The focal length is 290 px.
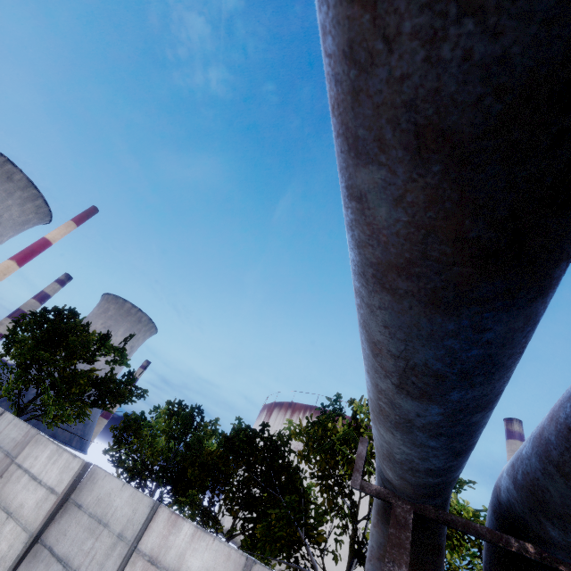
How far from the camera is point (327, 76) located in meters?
0.58

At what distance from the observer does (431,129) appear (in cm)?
46

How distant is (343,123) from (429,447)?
1410 millimetres

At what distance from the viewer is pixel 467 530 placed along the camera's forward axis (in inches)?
75.4

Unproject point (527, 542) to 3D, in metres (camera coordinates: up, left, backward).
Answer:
(-1.63, -1.53, -1.81)

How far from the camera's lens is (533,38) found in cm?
36

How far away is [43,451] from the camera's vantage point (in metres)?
9.26

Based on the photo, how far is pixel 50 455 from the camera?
29.8 feet

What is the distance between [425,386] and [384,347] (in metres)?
0.19

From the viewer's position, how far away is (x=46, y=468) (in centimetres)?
881

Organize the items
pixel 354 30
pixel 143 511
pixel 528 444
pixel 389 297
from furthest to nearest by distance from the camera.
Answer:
pixel 143 511 > pixel 528 444 > pixel 389 297 > pixel 354 30

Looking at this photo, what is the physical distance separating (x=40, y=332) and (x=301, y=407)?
6826cm

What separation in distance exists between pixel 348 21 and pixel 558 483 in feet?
6.64

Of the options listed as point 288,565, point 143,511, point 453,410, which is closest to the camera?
point 453,410

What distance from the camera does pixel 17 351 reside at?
1446cm

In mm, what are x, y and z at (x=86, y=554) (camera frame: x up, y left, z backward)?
(-6673, 4946, -7082)

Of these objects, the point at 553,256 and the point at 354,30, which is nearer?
the point at 354,30

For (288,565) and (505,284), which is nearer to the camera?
(505,284)

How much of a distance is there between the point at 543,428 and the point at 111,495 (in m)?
10.3

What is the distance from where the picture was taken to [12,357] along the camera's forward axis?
46.6ft

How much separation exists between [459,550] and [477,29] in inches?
434

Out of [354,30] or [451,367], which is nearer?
[354,30]

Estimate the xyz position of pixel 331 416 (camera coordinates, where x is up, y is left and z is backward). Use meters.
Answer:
(-5.06, -1.78, -11.06)
